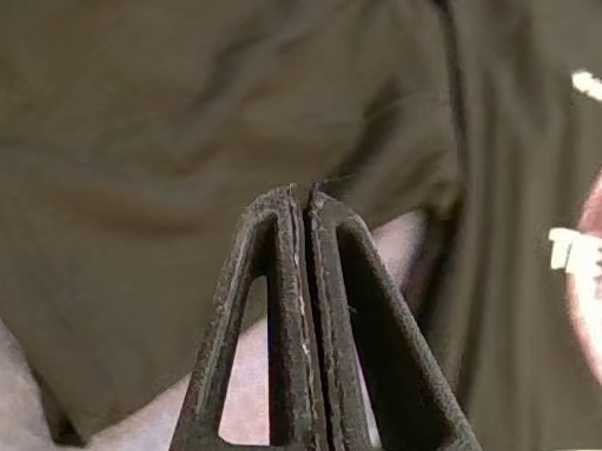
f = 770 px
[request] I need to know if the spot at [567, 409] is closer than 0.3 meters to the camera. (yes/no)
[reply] no
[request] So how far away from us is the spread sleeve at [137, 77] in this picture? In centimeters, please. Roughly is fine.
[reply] 23 centimeters
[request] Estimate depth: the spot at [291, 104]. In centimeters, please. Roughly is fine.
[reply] 27 centimeters
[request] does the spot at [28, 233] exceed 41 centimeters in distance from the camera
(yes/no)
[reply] no
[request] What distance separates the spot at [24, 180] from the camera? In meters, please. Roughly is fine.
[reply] 0.21 meters
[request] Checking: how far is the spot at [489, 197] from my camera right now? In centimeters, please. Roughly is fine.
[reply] 34 centimeters
